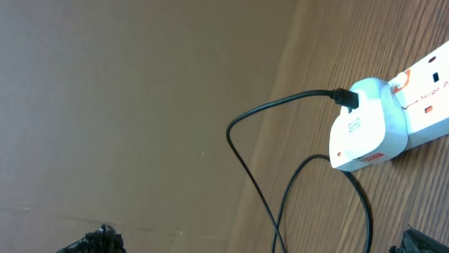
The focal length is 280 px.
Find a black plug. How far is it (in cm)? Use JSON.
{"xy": [346, 97], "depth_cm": 23.8}
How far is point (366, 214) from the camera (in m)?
0.275
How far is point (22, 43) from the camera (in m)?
0.520
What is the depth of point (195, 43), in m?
0.605
